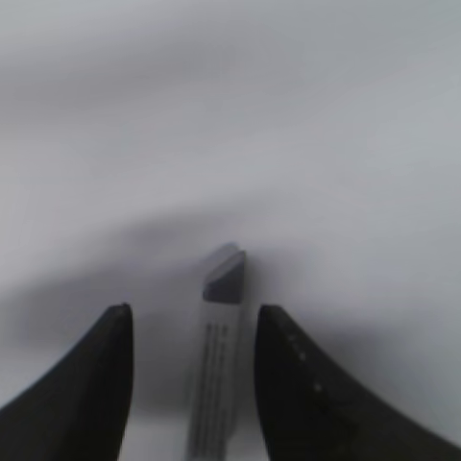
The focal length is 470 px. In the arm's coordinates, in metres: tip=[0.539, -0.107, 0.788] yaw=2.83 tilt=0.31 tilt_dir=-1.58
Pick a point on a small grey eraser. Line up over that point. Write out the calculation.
Small grey eraser: at (220, 365)
Spot straight below the gripper: (191, 336)
Offset right in the image ~ 0.008 m
Offset up in the image ~ -0.007 m
Image right, in the arm's axes = (cos(yaw), sin(yaw)) = (cos(2.83), sin(2.83)) = (-0.952, 0.307)
Image up, in the arm's axes = (-sin(yaw), cos(yaw)) = (-0.307, -0.952)
Move = offset right * image right + offset up * image up = 0.008 * (-0.952, 0.307) + (-0.007) * (-0.307, -0.952) = (-0.005, 0.009) m
Target = tip + move = (0.539, -0.107) + (-0.005, 0.009) = (0.534, -0.098) m
Length of the move = sqrt((-0.005)**2 + 0.009**2) = 0.010 m
Lined up before moving (within 0.02 m)? 0.010 < 0.02, so yes
